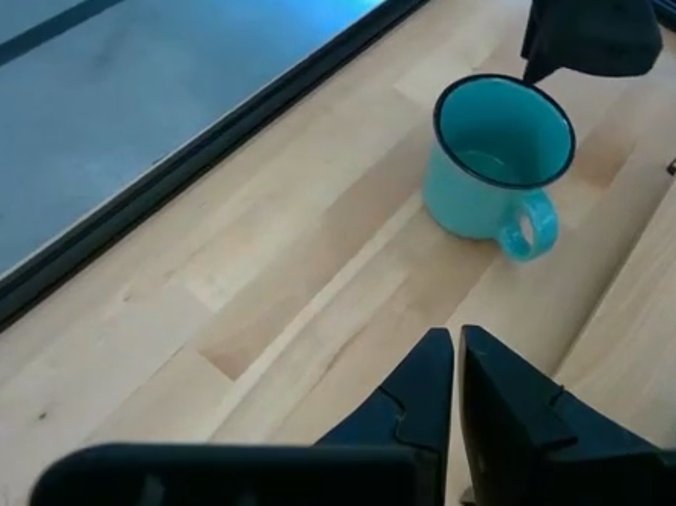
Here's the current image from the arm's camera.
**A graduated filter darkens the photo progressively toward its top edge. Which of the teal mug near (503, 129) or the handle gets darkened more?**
the teal mug

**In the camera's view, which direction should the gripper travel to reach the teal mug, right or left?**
right

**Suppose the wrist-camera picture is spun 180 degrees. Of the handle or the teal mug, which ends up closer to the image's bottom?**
the teal mug

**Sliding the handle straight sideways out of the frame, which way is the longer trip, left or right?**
left

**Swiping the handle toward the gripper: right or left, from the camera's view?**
left

